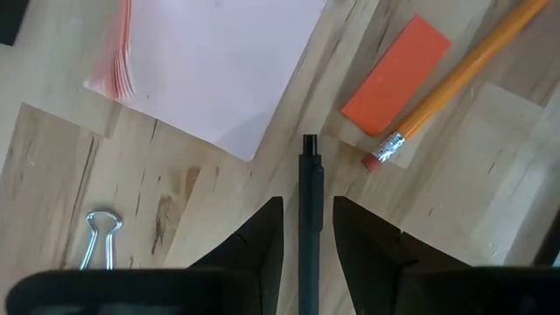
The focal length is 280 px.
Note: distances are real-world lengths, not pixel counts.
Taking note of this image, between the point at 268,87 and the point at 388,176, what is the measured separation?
6.8cm

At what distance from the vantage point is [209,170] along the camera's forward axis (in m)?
0.13

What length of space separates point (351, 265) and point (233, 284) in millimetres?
56

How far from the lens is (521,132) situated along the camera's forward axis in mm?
128

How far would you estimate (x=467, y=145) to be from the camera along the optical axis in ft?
0.42

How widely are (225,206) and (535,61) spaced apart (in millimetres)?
153

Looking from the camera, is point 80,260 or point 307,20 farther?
point 80,260

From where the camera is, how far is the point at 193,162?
133 mm

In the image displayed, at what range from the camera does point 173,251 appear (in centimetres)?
14.0

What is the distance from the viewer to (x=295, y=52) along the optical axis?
4.79 inches

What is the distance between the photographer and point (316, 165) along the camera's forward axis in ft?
0.42

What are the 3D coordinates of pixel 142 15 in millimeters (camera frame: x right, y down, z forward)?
(-58, -58, 115)

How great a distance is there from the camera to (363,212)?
89 millimetres

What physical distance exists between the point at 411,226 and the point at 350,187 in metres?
0.04

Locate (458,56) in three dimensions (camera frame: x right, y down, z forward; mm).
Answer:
(76, -44, 123)

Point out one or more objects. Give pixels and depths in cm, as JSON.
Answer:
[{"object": "black pen", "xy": [308, 187], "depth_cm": 12.9}]
